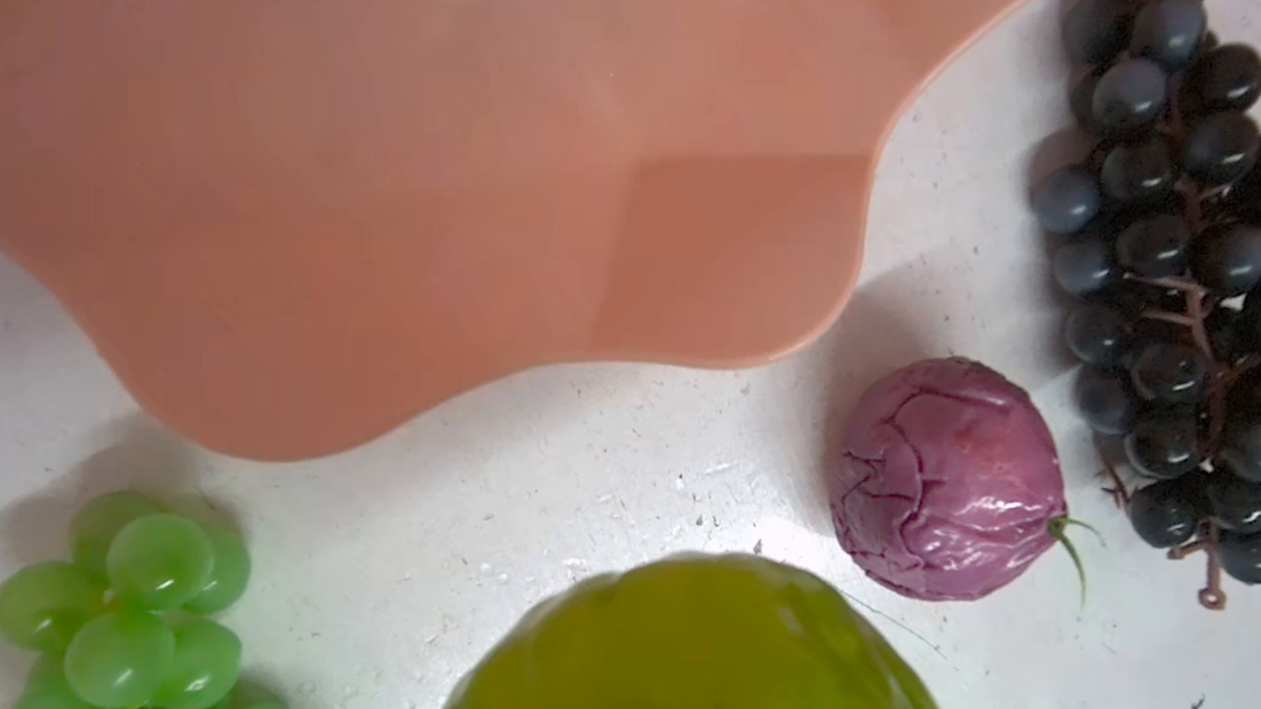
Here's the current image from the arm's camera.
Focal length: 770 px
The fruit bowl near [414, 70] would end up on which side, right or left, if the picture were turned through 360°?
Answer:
Left.
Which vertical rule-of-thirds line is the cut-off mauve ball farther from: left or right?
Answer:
Left.
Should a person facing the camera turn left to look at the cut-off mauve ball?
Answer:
Yes.
